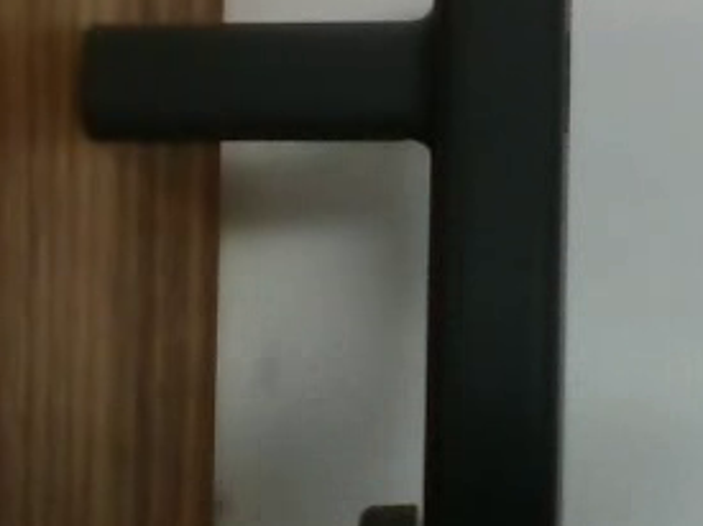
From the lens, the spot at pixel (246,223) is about 24.7 cm away.
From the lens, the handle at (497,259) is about 16.3 cm away.
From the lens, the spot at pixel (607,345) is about 23.2 cm away.
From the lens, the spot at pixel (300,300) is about 24.4 cm away.
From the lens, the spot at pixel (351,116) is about 17.7 cm away.
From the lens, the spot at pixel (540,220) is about 16.4 cm away.
